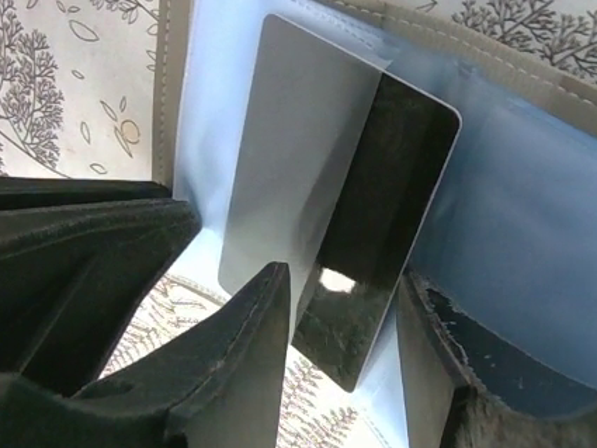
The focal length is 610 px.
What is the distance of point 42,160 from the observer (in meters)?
0.215

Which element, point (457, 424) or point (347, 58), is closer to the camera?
point (457, 424)

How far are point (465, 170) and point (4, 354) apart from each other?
0.356 ft

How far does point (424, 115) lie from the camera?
12.0 centimetres

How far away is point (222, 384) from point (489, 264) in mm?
65

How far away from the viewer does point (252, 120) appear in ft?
0.505

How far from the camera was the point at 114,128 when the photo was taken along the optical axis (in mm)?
192

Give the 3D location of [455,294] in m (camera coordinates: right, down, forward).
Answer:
(0.034, 0.015, 0.129)

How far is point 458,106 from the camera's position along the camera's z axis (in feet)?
0.386

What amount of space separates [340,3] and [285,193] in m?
0.048

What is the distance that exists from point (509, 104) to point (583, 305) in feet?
0.129

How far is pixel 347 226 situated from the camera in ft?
0.470

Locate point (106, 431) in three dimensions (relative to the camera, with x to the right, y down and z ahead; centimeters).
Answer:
(-1.4, 1.5, 4.5)

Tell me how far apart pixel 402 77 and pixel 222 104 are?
0.054 m

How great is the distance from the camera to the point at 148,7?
0.553 ft

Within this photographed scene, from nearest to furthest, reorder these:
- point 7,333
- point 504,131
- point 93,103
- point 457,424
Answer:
point 457,424 < point 504,131 < point 7,333 < point 93,103

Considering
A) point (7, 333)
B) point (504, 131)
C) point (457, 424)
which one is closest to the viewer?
point (457, 424)

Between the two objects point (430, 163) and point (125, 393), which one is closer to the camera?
point (125, 393)

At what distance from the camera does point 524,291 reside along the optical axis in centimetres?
11.5

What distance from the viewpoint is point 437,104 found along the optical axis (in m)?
0.117

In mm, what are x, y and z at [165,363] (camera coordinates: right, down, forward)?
(-19, 20, 88)

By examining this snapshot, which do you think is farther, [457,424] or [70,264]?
[70,264]

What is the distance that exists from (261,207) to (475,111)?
2.62 inches
